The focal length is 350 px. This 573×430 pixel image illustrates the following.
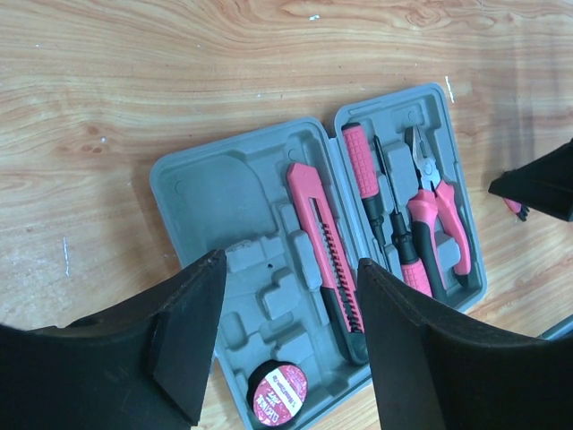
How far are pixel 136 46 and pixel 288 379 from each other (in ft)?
0.77

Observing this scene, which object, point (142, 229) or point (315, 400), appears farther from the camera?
point (315, 400)

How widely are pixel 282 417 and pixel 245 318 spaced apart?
0.07 meters

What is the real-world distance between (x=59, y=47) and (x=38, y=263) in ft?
0.39

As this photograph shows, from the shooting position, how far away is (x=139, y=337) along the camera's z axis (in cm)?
6.7

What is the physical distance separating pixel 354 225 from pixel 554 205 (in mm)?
186

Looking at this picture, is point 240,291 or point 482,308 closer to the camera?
point 240,291

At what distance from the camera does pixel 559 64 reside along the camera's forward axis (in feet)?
1.41

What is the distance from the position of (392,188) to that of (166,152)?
17.2 centimetres

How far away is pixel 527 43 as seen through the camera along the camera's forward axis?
397 mm

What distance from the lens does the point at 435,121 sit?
0.996 feet

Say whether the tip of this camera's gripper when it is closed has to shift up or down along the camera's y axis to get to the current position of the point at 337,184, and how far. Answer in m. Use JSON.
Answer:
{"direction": "up", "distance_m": 0.043}

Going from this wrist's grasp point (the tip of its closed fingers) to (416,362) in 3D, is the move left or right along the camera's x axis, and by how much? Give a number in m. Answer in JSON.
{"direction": "right", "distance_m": 0.027}

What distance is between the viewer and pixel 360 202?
25.8cm

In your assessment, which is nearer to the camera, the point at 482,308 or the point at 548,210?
the point at 548,210

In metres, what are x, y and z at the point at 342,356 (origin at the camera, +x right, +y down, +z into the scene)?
(0.040, 0.108, 0.273)

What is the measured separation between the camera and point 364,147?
256 mm

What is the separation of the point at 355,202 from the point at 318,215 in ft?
0.10

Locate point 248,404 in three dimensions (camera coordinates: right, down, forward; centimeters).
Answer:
(-2.9, 12.2, 22.8)

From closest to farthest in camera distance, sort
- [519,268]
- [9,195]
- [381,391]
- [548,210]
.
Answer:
[381,391]
[9,195]
[548,210]
[519,268]

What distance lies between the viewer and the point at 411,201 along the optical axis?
0.29 metres

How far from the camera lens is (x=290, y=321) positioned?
24.8 centimetres

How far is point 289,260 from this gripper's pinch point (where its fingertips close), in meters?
0.10

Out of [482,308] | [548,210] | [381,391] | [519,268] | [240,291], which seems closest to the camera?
[381,391]

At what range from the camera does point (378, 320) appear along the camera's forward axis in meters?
0.11

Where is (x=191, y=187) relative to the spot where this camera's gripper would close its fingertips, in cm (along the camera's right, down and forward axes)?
(-6.2, -3.8, 6.9)

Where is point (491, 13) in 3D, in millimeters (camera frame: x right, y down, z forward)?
(211, -216, 365)
